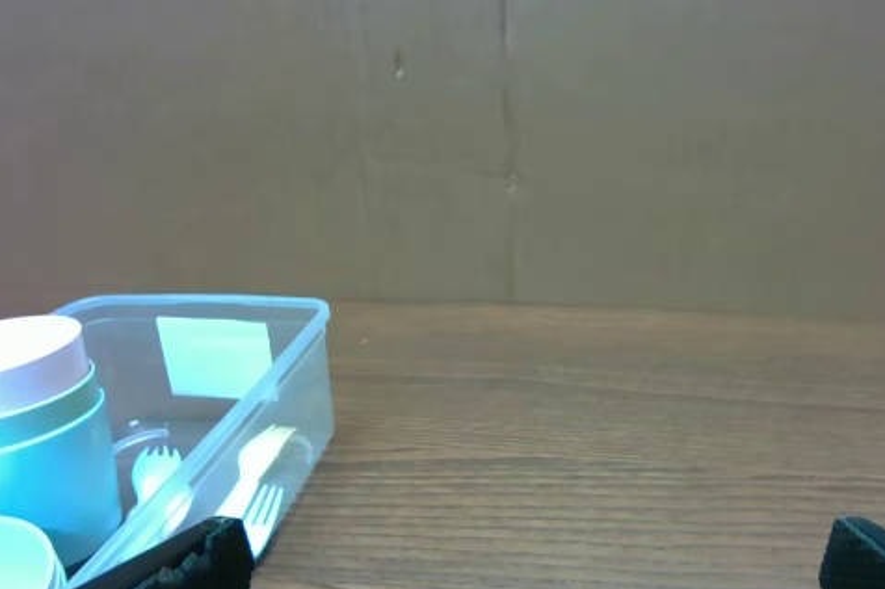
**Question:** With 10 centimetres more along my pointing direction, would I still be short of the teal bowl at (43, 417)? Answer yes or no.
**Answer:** Yes

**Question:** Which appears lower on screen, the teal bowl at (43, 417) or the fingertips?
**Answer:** The fingertips

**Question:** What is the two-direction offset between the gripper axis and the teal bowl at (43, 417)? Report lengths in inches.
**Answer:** Left 9.1 inches, then down 3.3 inches

